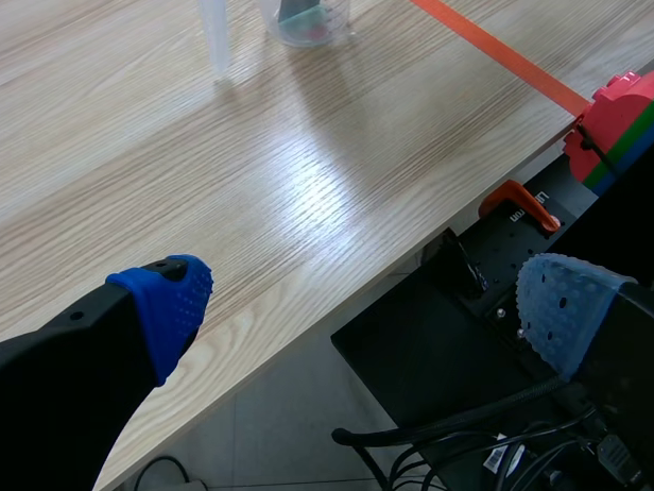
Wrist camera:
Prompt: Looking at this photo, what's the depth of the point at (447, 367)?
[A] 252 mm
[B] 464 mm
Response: B

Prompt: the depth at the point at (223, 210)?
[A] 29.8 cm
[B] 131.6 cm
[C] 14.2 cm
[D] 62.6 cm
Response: A

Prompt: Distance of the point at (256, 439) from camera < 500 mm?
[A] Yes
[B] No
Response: B

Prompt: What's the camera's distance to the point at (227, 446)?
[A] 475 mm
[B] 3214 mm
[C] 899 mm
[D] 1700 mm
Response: C

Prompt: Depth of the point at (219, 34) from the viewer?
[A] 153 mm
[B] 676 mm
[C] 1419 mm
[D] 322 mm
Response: D

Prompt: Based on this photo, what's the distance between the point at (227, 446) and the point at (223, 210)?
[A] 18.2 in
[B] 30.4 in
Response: B

